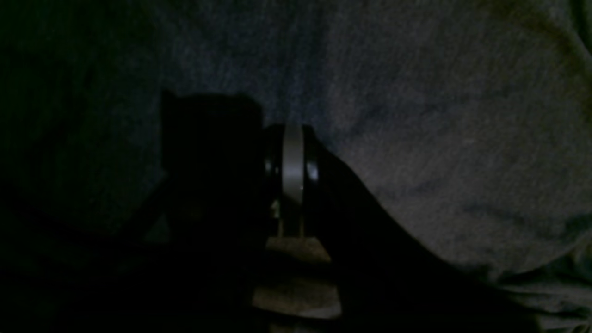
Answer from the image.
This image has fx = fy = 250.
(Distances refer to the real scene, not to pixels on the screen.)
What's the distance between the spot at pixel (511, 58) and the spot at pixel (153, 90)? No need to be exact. about 0.15 meters
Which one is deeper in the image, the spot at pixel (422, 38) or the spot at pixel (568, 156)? the spot at pixel (568, 156)
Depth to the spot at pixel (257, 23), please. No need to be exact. about 0.10 meters
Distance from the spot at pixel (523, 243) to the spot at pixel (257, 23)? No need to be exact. about 0.17 meters
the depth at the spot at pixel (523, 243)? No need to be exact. about 0.14 meters
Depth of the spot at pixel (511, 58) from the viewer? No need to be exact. about 0.11 meters
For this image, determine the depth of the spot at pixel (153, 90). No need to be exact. about 0.10 meters
